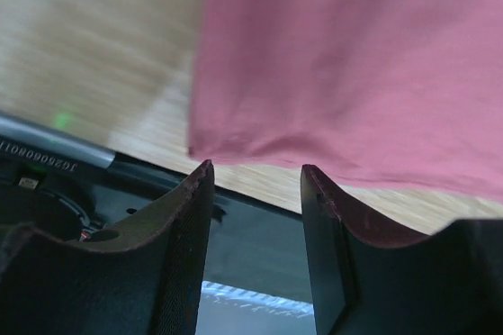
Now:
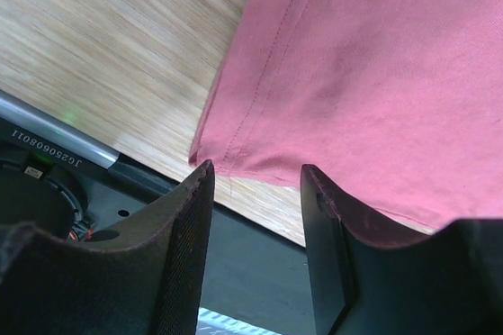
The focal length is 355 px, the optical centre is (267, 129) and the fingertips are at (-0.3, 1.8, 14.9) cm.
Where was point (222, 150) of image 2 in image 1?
[219, 138]
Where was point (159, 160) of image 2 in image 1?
[157, 154]
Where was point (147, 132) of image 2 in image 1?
[136, 128]
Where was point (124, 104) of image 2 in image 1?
[104, 101]
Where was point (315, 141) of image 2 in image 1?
[325, 117]
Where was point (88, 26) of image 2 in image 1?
[42, 24]
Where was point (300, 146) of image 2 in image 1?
[309, 124]
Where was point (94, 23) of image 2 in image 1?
[47, 21]
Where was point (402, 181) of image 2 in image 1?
[435, 149]
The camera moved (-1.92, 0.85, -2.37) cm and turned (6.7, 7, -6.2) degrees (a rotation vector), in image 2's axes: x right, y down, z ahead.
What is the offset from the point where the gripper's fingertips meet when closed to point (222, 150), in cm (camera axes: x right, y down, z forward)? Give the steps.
Match in image 1: (219, 138)
Lens distortion: small
With the camera's turn undone = (219, 138) rotated by (-6.7, -7, 6.2) degrees = (170, 173)
Shift in x = 170 − 222 = -52 px
Pixels from centre = 170 − 267 = -97 px
Depth = (focal length × move right − pixels from centre × move ahead) ÷ shift = (355 × (-1.92) − (-97) × (-2.37)) ÷ (-52) = (-681.6 − 229.89) ÷ (-52) = -911.49 ÷ (-52) = 17.5 cm
Right of the camera = (x − centre x) × depth ÷ focal length = (222 − 267) × 17.5 ÷ 355 = -2.2 cm
Down from the camera = (y − centre y) × depth ÷ focal length = (150 − 129) × 17.5 ÷ 355 = 1.0 cm
From the fingertips = (right, down, depth) − fingertips = (-2.2, 1.0, 17.5) − (-0.3, 1.8, 14.9) = (-1.9, -0.8, 2.6) cm
Between the fingers? no
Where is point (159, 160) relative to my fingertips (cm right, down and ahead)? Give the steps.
Match in image 1: (157, 154)
Lens distortion: small
With the camera's turn undone = (157, 154) rotated by (-6.7, -7, 6.2) degrees = (101, 183)
Shift in x = 101 − 159 = -58 px
Pixels from centre = 101 − 267 = -166 px
Depth = (focal length × move right − pixels from centre × move ahead) ÷ shift = (355 × (-1.92) − (-166) × (-2.37)) ÷ (-58) = (-681.6 − 393.42) ÷ (-58) = -1075.02 ÷ (-58) = 18.5 cm
Right of the camera = (x − centre x) × depth ÷ focal length = (159 − 267) × 18.5 ÷ 355 = -5.6 cm
Down from the camera = (y − centre y) × depth ÷ focal length = (160 − 129) × 18.5 ÷ 355 = 1.6 cm
From the fingertips = (right, down, depth) − fingertips = (-5.6, 1.6, 18.5) − (-0.3, 1.8, 14.9) = (-5.3, -0.2, 3.6) cm
Between the fingers? no
